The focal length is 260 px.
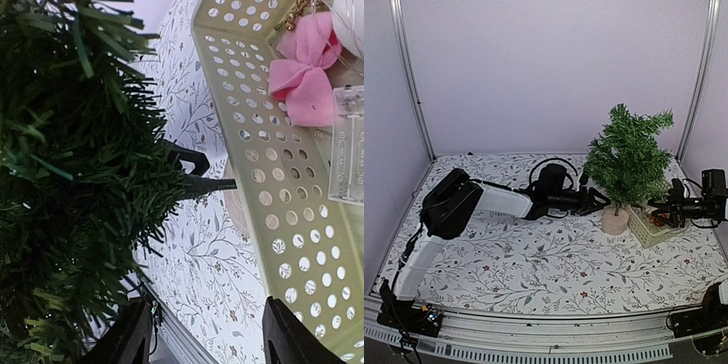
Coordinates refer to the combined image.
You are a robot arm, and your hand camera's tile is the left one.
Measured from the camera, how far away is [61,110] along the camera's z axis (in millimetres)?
74

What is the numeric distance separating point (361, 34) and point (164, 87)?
1.519 ft

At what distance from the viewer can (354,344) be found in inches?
4.26

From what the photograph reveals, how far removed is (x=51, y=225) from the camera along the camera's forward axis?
112 millimetres

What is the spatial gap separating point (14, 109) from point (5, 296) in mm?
92

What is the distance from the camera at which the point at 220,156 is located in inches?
13.12

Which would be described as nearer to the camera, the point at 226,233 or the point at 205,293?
the point at 226,233

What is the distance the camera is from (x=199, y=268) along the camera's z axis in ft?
1.344

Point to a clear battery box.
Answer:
[353, 144]

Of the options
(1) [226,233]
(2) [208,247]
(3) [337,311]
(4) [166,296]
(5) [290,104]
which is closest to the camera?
(3) [337,311]

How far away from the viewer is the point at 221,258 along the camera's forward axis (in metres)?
0.343

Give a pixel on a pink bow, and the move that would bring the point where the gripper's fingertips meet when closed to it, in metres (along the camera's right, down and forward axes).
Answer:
(303,72), offset (0.077, -0.131, 0.066)

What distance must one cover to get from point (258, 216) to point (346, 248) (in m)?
0.075

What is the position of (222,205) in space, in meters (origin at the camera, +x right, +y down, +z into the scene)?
(0.053, 0.030, 0.333)

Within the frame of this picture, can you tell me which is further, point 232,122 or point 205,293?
point 205,293

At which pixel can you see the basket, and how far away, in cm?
(277, 197), 15.0 cm

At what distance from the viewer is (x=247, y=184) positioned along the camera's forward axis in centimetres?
14.9

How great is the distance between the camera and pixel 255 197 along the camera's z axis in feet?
0.480

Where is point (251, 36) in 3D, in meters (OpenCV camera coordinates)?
(0.065, -0.141, 0.217)

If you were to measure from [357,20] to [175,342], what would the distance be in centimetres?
68.7
